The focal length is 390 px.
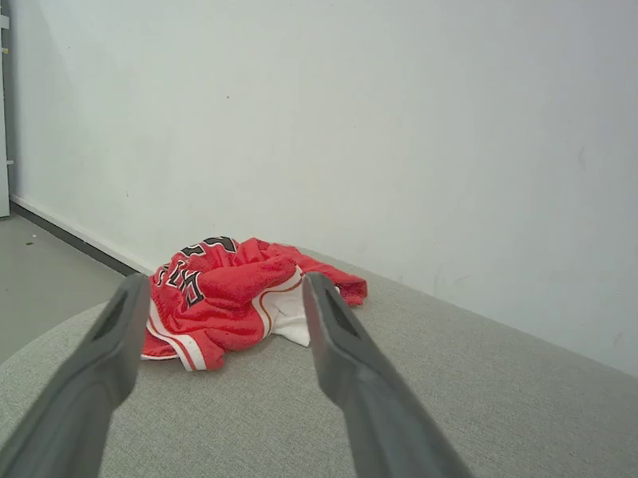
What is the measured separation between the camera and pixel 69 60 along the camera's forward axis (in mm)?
1035

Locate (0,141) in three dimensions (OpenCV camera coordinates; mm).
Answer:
(-1068, -330, 1144)

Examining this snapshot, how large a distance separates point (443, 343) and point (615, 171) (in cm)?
38.7

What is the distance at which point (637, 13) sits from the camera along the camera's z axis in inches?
22.07

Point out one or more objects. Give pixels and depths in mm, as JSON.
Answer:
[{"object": "garment", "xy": [227, 298], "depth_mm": 365}]

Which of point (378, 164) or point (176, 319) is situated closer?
point (176, 319)

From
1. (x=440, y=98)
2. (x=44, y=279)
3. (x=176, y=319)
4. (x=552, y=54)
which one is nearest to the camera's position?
(x=176, y=319)

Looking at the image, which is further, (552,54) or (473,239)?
(473,239)

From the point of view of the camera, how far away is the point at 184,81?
88.0cm

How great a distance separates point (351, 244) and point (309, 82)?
32.6cm

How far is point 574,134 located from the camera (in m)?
0.62

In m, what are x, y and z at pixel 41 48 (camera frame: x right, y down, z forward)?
(-0.867, -0.607, 1.082)

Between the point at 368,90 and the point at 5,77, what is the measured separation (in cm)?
133.2

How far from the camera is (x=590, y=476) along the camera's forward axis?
0.31 metres

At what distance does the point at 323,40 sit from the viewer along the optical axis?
0.73 metres

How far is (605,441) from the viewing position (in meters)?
0.35

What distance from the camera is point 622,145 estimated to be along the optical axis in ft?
1.98

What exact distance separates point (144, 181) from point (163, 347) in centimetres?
83.0
